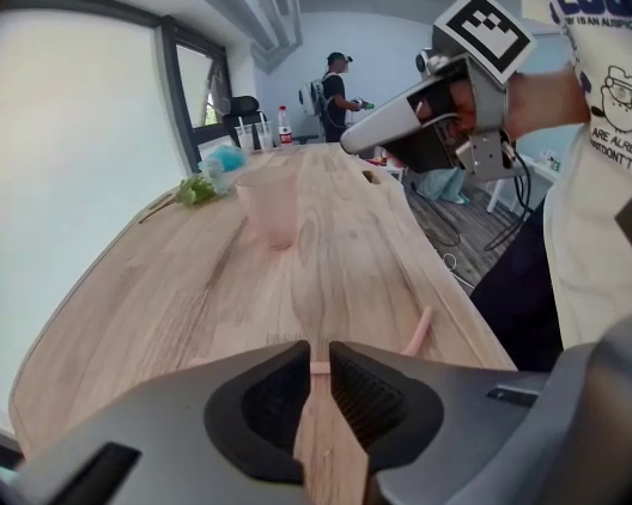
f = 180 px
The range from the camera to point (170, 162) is 869 millimetres.
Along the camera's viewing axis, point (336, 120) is 1903 millimetres out.
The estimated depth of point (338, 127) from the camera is 1963 millimetres.
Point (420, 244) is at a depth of 243 millimetres.
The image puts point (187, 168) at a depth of 1012 millimetres.
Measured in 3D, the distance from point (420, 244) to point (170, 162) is 1347 millimetres.
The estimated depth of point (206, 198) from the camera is 410 millimetres.
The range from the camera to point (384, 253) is 235 millimetres.
